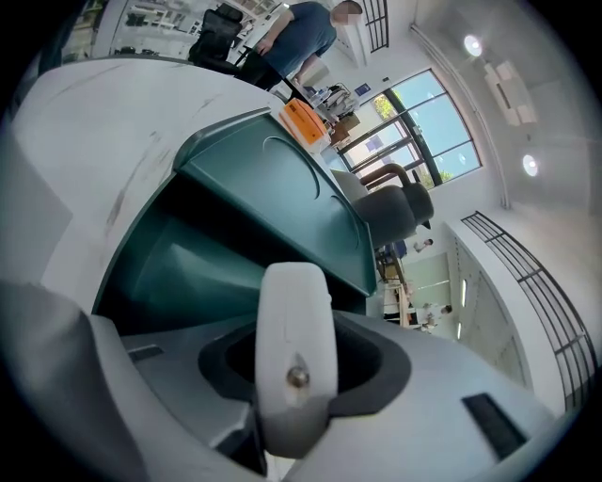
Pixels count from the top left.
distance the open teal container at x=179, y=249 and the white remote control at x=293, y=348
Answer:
11 cm
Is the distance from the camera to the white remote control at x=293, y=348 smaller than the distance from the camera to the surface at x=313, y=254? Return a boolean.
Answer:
true
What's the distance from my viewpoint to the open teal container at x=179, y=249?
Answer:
9 cm
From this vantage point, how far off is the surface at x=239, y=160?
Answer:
9 cm
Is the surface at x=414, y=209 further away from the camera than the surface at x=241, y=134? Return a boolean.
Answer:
true
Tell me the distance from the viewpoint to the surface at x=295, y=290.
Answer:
9 cm
